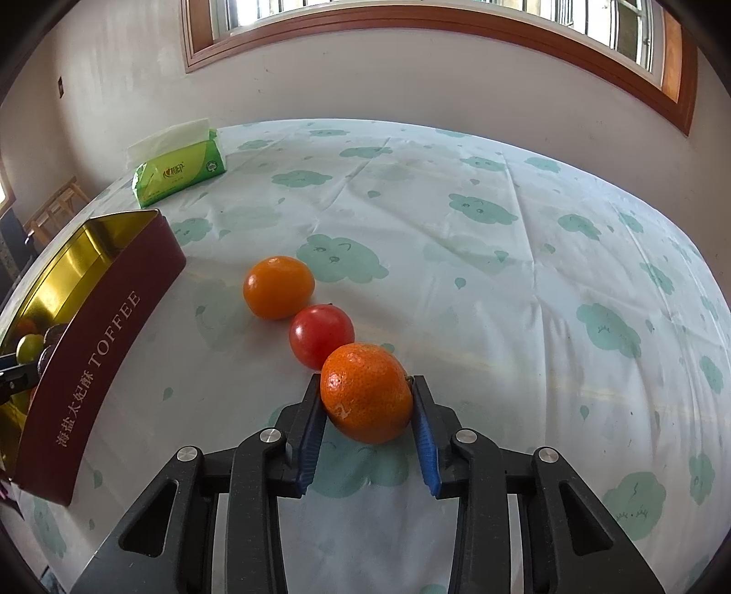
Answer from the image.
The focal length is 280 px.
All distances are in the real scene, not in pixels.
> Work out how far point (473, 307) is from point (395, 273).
About 5.3 centimetres.
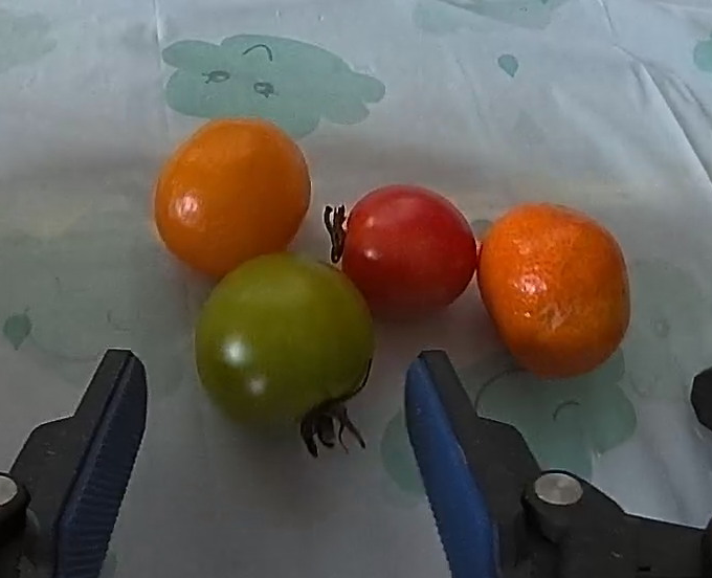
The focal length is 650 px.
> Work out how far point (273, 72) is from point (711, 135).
About 15.8 centimetres.
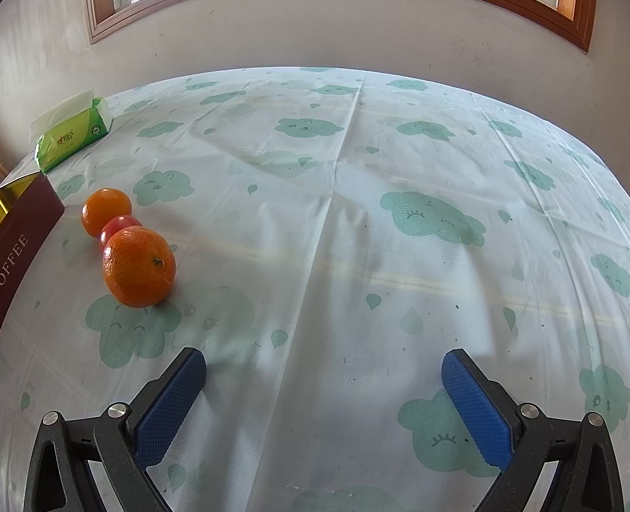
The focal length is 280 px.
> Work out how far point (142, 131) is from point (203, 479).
About 36.7 centimetres.
